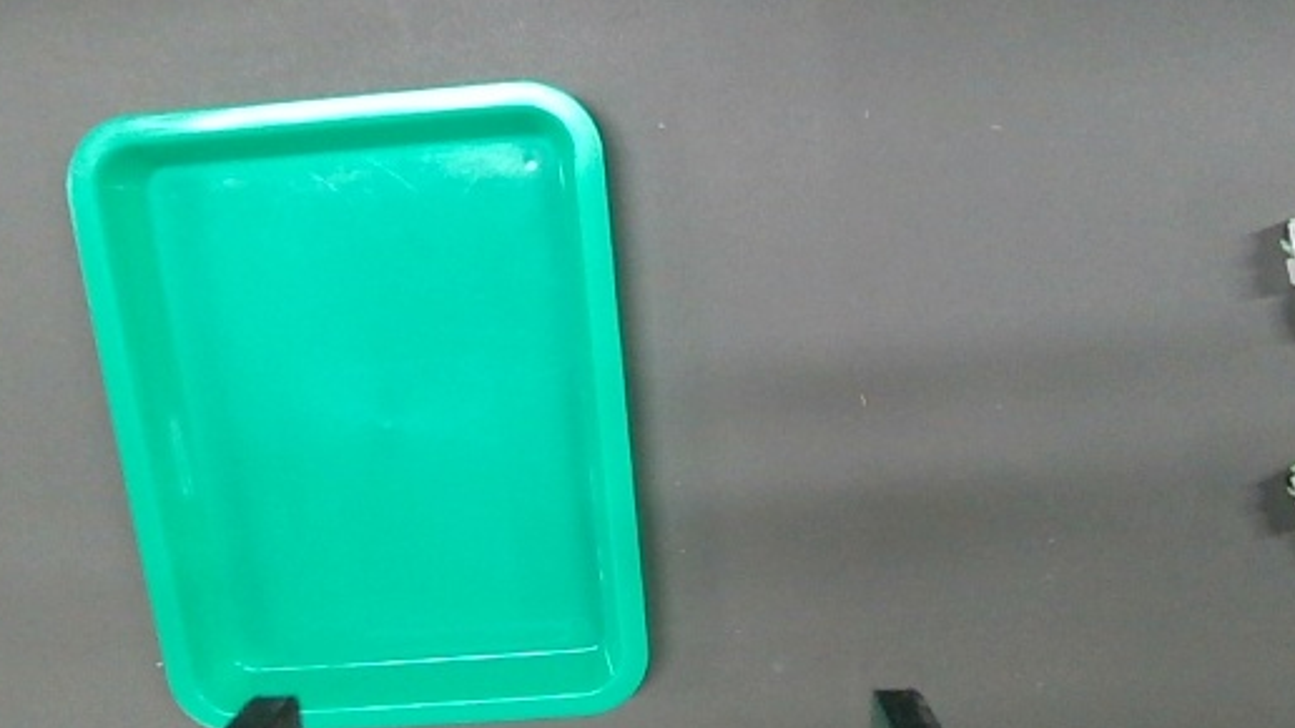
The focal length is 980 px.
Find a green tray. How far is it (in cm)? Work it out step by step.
Position in the image: (355, 405)
Edges: (331, 98), (387, 726)
Size in pixels = sqrt((387 - 331)^2 + (726 - 98)^2) = 630 px
Physical size ≈ 33.1 cm
Distance = focal length * physical size / size in pixels = 980 * 33.1 / 630 = 51.5 cm
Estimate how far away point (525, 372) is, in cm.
51.6
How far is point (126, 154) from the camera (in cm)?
47.9
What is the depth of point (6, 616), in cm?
55.7
